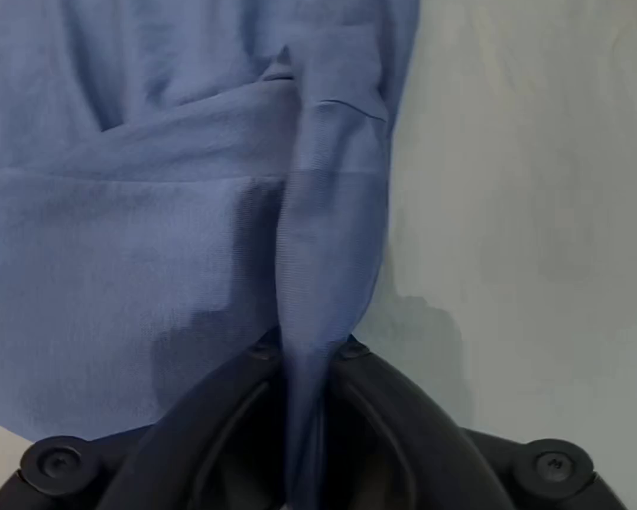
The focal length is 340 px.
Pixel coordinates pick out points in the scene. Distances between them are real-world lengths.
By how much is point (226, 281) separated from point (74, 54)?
15.8 centimetres

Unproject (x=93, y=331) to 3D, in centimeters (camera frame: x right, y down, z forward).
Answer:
(-8.5, 3.3, 10.9)

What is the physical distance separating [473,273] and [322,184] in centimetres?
7.0

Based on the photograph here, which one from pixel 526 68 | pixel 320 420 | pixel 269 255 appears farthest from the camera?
pixel 526 68

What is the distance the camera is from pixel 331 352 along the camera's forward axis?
0.099 metres

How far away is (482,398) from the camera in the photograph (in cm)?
11.7

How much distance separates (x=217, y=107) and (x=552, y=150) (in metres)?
0.160

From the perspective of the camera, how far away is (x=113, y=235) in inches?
4.44

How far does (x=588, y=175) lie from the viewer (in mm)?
137

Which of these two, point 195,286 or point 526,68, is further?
point 526,68

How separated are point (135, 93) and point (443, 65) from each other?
150mm

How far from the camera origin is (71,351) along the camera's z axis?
10.7 centimetres

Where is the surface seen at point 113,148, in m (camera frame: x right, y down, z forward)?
(-0.082, -0.039, 0.113)

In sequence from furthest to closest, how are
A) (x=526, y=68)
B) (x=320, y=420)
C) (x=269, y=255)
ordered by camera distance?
(x=526, y=68) > (x=269, y=255) > (x=320, y=420)

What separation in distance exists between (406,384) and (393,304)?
0.141 ft

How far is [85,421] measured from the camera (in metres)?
0.104

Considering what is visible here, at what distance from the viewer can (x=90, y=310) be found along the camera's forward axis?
0.110 meters

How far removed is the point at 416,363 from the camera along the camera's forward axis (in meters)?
0.118

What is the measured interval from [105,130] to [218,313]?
3.49 inches

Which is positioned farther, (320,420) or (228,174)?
(228,174)

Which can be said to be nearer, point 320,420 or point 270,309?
point 320,420

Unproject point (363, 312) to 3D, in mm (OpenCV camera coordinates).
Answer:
(15, 20, 116)

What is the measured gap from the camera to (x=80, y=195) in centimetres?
11.1
